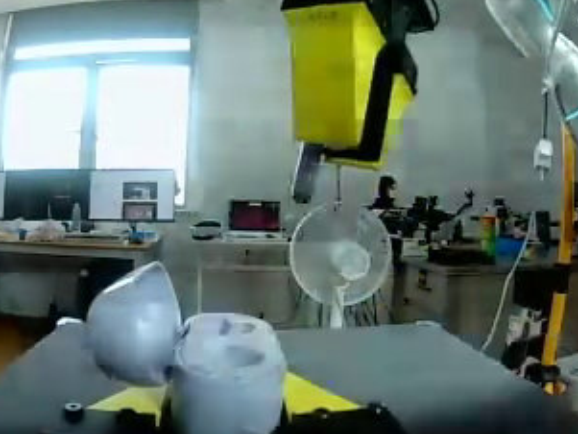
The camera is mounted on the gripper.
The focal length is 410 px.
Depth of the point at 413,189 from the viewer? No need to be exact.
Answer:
Around 2.82 meters
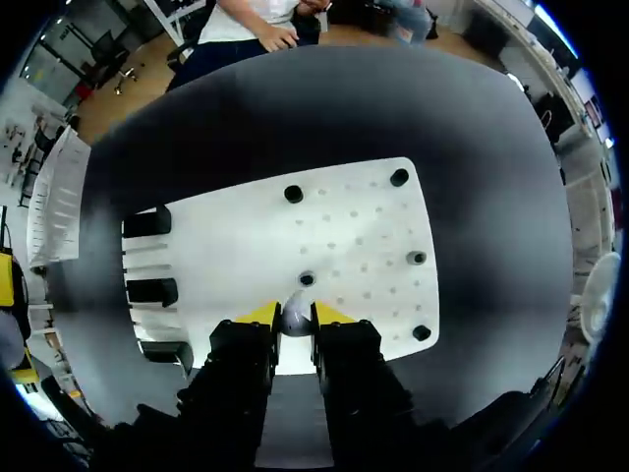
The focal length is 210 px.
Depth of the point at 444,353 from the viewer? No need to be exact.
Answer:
Around 0.13 meters
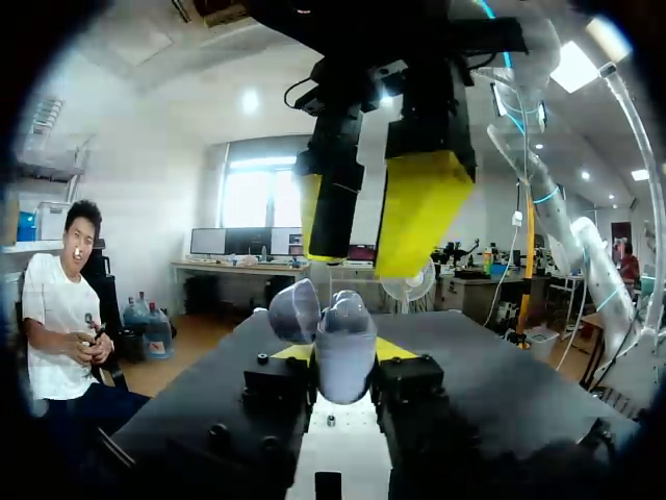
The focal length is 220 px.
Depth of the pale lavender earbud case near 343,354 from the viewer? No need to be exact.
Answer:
Around 0.07 meters
